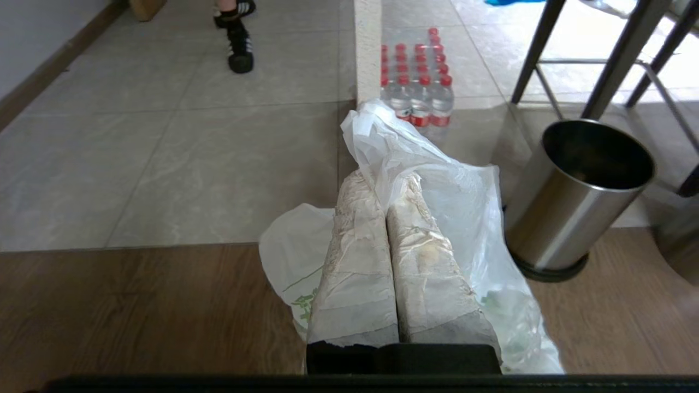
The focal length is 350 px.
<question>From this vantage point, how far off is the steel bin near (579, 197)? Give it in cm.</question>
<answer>62.5 cm</answer>
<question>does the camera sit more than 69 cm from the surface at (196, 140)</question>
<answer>Yes</answer>
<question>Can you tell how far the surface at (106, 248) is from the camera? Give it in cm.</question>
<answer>91.0 cm</answer>
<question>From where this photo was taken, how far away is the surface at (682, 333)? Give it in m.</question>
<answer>0.732 m</answer>
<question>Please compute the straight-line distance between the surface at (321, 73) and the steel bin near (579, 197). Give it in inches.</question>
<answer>43.8 in</answer>
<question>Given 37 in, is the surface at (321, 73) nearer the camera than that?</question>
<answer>No</answer>
